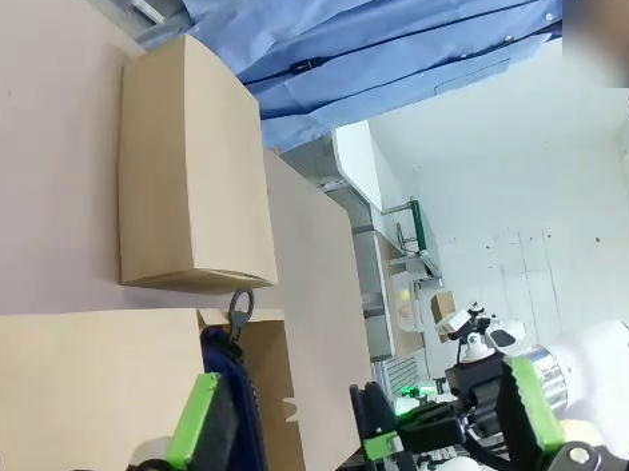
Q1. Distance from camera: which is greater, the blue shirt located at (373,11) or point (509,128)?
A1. point (509,128)

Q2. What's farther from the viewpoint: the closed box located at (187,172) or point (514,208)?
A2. point (514,208)

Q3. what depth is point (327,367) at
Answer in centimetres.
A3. 90.1 centimeters

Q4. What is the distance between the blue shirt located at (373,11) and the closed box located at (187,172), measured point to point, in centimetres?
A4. 45.2 centimeters

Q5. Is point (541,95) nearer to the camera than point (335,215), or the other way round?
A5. point (335,215)

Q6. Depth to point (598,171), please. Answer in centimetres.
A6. 352.6 centimeters

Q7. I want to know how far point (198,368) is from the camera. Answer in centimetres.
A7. 37.9 centimeters

